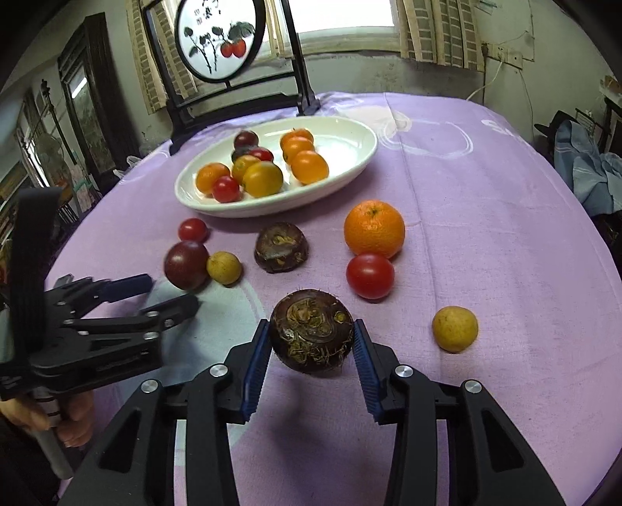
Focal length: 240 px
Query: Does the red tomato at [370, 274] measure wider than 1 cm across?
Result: yep
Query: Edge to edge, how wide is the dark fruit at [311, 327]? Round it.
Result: 4 cm
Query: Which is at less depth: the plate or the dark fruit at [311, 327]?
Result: the dark fruit
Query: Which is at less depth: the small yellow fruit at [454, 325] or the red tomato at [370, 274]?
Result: the small yellow fruit
